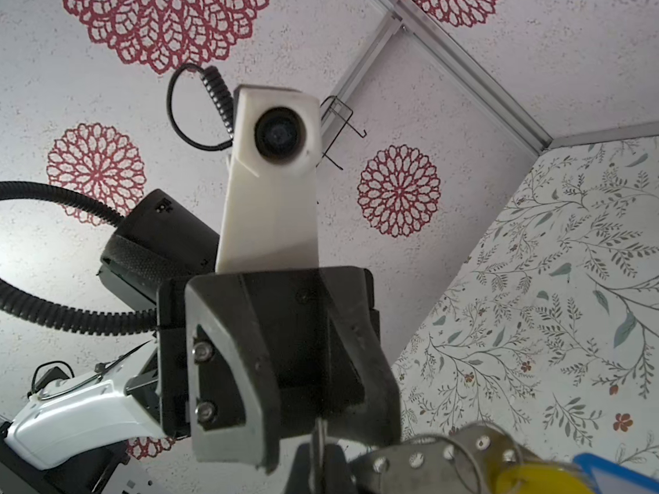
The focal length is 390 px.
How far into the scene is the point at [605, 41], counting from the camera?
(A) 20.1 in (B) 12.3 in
A
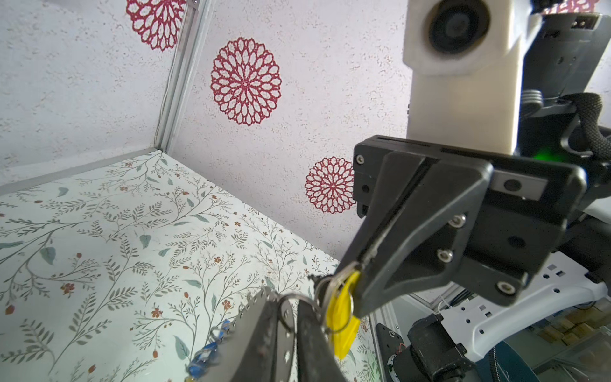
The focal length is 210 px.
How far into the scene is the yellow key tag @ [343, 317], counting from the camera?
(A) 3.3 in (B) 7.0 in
A
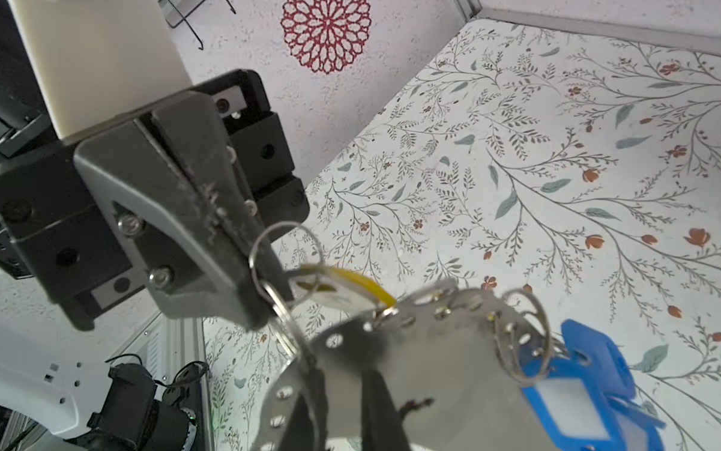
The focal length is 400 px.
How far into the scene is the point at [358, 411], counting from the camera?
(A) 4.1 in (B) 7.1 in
A
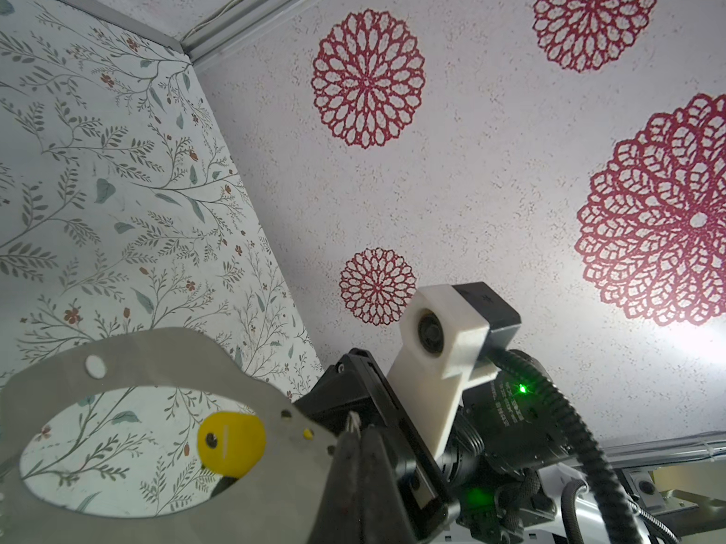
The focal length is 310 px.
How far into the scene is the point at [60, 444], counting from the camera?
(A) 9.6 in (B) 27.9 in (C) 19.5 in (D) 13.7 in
A
